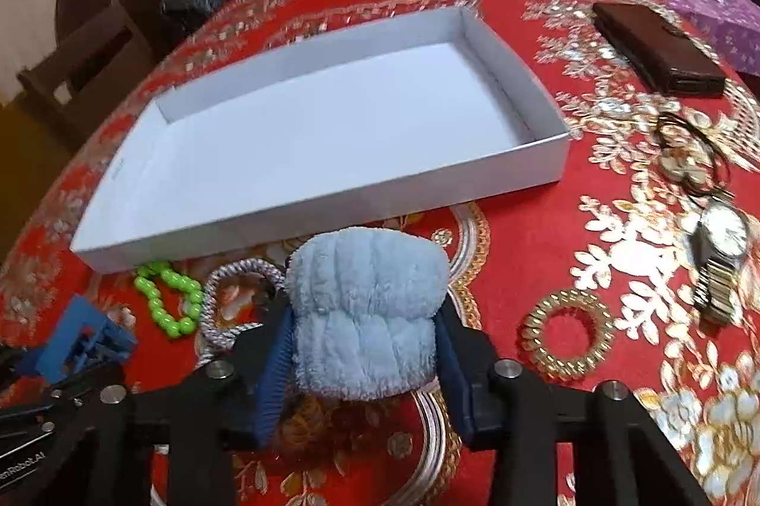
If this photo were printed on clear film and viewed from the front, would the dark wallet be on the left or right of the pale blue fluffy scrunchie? right
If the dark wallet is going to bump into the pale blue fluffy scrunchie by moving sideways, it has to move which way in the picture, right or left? left
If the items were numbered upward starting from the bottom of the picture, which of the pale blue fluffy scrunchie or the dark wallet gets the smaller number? the pale blue fluffy scrunchie
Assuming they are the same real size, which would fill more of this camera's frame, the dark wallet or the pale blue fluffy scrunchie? the pale blue fluffy scrunchie
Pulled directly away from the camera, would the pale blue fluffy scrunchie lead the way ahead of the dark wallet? no
